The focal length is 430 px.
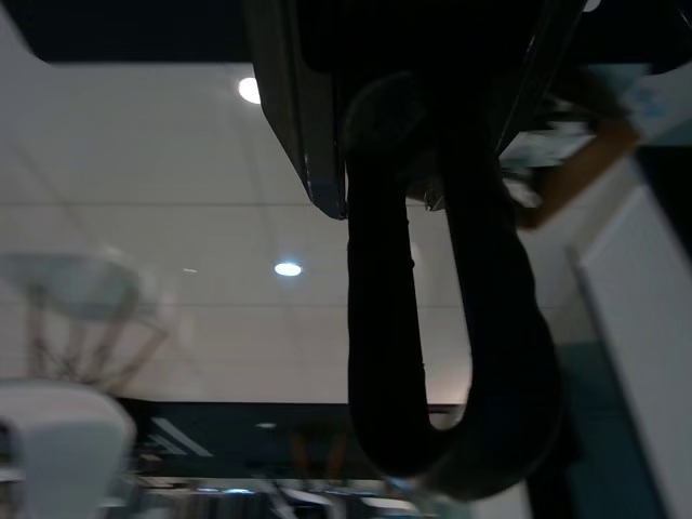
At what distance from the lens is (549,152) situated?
812mm

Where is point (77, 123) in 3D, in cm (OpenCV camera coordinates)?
(-53.8, -27.6, 84.7)

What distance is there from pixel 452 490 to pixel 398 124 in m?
0.06

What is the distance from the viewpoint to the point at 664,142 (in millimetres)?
907

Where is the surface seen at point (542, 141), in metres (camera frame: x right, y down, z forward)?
(0.364, -0.227, 0.800)

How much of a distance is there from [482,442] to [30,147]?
1097 millimetres

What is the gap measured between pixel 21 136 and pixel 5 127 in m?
0.03

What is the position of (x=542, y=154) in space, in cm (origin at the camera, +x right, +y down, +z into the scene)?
(36.8, -20.5, 80.9)

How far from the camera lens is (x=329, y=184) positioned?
0.246ft

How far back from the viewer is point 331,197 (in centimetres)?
7.9

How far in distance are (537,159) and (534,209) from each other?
11.6 cm

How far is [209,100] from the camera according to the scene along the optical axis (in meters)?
0.81

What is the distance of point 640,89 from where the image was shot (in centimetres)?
83.0

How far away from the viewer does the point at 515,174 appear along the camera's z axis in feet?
2.83

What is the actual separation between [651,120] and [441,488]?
1.05 meters

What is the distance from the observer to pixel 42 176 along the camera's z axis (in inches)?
36.97

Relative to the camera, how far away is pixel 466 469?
0.07 m
